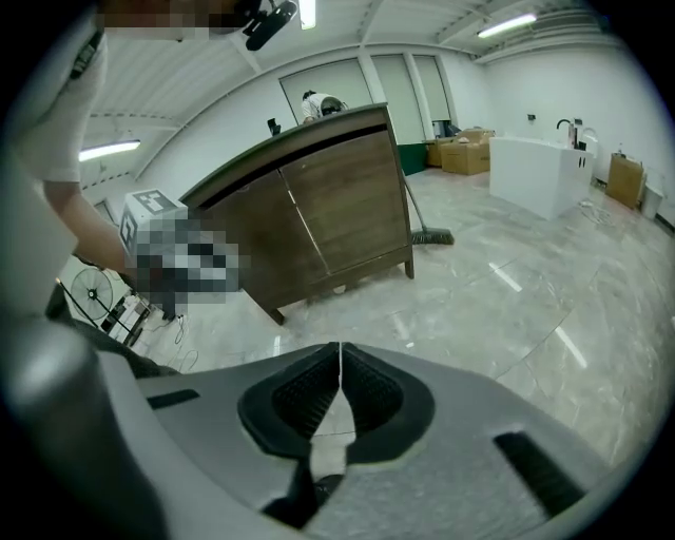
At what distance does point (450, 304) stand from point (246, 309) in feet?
4.23

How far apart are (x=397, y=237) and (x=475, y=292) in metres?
0.45

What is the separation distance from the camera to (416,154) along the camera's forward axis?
2370mm

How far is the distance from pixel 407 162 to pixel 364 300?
9.243 feet

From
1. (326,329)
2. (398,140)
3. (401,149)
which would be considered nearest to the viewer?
(326,329)

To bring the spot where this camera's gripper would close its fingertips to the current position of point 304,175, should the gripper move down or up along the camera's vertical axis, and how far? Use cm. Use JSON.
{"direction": "up", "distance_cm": 34.5}

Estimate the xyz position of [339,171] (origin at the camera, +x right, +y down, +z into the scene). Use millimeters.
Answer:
(-3, -308, 472)

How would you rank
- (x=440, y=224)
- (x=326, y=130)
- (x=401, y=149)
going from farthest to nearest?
(x=401, y=149) > (x=440, y=224) > (x=326, y=130)

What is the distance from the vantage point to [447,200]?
4.447 ft

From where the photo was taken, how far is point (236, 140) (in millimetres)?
2305

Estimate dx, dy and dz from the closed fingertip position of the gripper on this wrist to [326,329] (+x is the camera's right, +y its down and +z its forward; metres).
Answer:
(-0.059, 0.253, 0.634)

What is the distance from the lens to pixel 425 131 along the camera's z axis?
100.76 inches

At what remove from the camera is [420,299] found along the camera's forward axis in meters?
0.69

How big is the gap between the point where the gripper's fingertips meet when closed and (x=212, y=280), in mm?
152

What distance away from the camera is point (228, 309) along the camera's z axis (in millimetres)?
1156

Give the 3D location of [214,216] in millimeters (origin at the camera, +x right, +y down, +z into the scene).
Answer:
(-451, -179, 474)

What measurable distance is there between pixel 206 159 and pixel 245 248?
3.67 m

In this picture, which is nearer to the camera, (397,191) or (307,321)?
(397,191)

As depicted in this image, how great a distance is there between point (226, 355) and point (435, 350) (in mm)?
1120

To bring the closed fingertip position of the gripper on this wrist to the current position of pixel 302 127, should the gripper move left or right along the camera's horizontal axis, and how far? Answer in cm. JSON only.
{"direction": "left", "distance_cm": 10.3}

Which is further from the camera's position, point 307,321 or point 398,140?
point 398,140

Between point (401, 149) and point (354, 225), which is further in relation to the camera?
point (401, 149)

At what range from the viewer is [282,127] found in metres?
2.35

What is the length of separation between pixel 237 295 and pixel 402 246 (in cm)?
136.8

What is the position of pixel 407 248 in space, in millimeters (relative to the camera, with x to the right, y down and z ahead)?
(304, -81, 683)

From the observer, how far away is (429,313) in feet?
2.03

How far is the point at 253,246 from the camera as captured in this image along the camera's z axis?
22.42 inches
